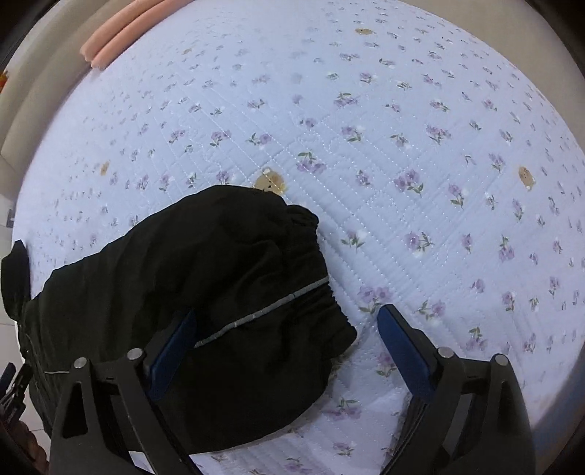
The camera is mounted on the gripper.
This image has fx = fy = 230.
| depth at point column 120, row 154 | 18.1 cm. |
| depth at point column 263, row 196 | 11.4 cm. |
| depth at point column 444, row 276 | 10.7 cm. |
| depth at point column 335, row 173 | 13.2 cm. |
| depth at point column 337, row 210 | 12.7 cm. |
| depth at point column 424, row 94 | 13.3 cm. |
